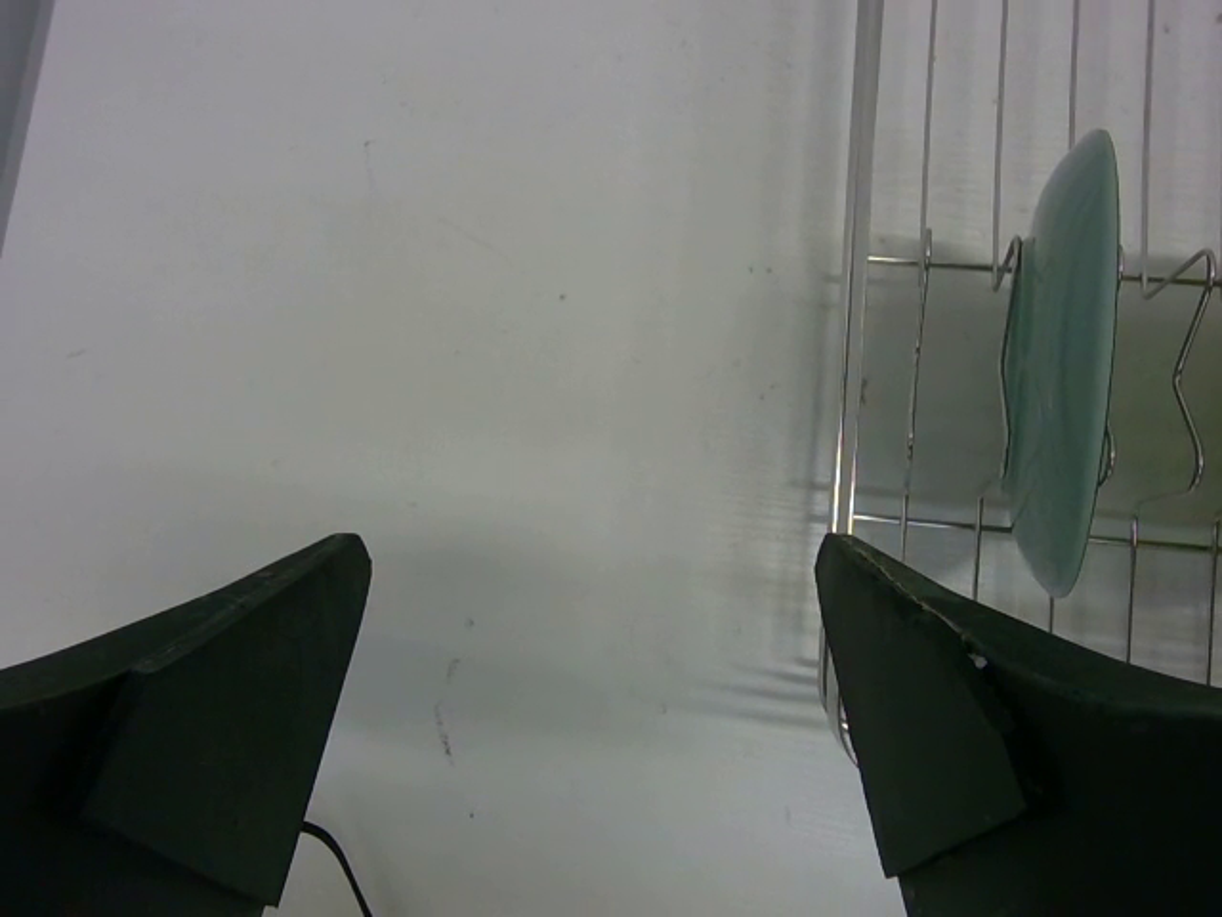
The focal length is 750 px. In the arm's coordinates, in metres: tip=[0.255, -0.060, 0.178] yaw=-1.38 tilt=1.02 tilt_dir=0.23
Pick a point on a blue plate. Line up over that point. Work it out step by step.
Blue plate: at (1062, 295)
Going straight down, the gripper lands at: (631, 561)
Gap right in the image ≈ 0.121 m
Gap up in the image ≈ 0.066 m
Image right, in the arm's axes = (cos(yaw), sin(yaw)) = (cos(-1.38), sin(-1.38)) = (0.190, -0.982)
Image up, in the arm's axes = (-sin(yaw), cos(yaw)) = (0.982, 0.190)
Move = gap right · image right + gap up · image up = 0.121 · (0.190, -0.982) + 0.066 · (0.982, 0.190) = (0.088, -0.106) m
Goal = tip + move = (0.255, -0.060) + (0.088, -0.106) = (0.343, -0.166) m
Length of the move = √(0.088² + (-0.106)²) = 0.138 m
Lined up before moving (within 0.02 m)? 0.138 ≥ 0.02, so no
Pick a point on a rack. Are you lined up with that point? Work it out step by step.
Rack: at (860, 266)
Going straight down, the gripper lands at: (631, 561)
Gap right in the image ≈ 0.104 m
Gap up in the image ≈ 0.130 m
Image right, in the arm's axes = (cos(yaw), sin(yaw)) = (cos(-1.38), sin(-1.38)) = (0.190, -0.982)
Image up, in the arm's axes = (-sin(yaw), cos(yaw)) = (0.982, 0.190)
Move = gap right · image right + gap up · image up = 0.104 · (0.190, -0.982) + 0.130 · (0.982, 0.190) = (0.147, -0.077) m
Goal = tip + move = (0.255, -0.060) + (0.147, -0.077) = (0.402, -0.137) m
Length of the move = √(0.147² + (-0.077)²) = 0.166 m
Lined up (within 0.02 m)? 0.166 ≥ 0.02, so no
